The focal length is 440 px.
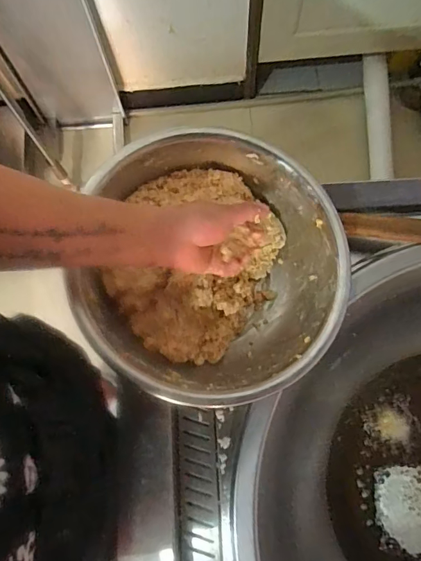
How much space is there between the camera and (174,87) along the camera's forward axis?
1484mm

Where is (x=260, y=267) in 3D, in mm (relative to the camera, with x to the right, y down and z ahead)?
(75, -20, 666)

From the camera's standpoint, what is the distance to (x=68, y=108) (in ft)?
5.03

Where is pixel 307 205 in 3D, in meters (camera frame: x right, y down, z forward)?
(0.140, -0.108, 0.641)

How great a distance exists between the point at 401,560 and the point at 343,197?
1.978 feet

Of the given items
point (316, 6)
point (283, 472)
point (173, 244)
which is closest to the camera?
point (173, 244)

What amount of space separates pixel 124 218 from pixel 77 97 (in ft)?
4.08

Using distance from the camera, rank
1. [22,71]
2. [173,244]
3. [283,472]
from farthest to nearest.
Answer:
[22,71], [283,472], [173,244]

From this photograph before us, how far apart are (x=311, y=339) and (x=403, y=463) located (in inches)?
13.80

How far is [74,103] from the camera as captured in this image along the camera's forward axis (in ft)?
4.98

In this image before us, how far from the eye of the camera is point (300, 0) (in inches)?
48.47

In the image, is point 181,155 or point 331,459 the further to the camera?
point 331,459

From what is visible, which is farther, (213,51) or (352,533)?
(213,51)

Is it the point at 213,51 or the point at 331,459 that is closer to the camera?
the point at 331,459

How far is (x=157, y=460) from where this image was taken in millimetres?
615

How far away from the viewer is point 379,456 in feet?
2.51

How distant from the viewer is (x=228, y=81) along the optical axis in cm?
147.7

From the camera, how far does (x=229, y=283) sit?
0.65m

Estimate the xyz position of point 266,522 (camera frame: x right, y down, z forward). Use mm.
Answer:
(90, 385, 706)

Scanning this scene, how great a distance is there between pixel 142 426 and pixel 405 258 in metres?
0.46

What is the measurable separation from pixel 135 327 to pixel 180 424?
0.18 metres

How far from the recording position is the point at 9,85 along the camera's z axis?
1.42 meters

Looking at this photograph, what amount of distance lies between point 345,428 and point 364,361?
123 millimetres
